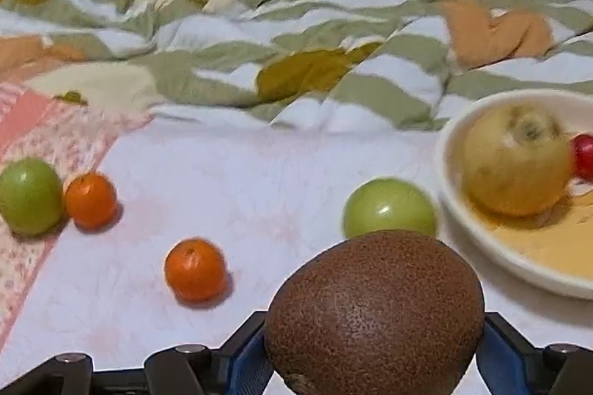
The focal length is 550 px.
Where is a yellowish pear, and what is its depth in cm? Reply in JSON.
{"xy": [516, 164], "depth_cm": 31.4}
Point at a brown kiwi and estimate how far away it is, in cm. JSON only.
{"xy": [374, 333], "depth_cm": 11.5}
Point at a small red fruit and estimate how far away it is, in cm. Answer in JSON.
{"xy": [589, 154], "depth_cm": 36.5}
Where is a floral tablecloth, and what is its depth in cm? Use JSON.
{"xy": [292, 197], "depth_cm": 36.5}
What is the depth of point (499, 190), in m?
0.32
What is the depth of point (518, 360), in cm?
10.3
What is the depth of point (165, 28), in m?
0.94
